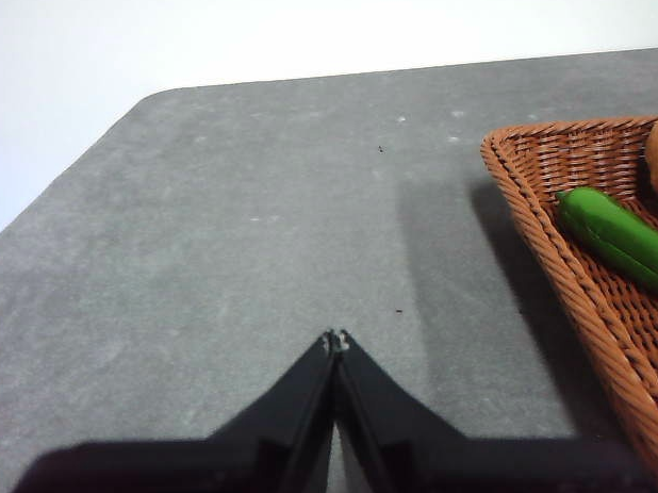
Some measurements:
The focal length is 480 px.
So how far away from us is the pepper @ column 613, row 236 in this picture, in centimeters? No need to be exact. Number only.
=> 29
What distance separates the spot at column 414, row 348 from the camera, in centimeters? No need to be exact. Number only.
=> 28
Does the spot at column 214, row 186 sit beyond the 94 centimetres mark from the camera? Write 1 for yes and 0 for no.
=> 0
